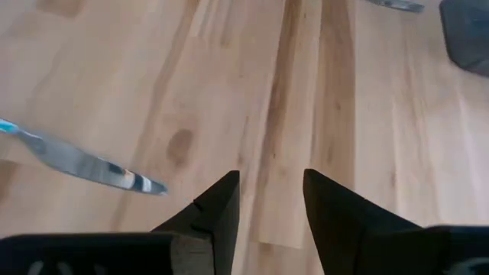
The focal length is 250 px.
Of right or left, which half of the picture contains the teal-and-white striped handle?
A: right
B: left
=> B
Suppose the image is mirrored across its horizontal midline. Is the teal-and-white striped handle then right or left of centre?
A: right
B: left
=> B
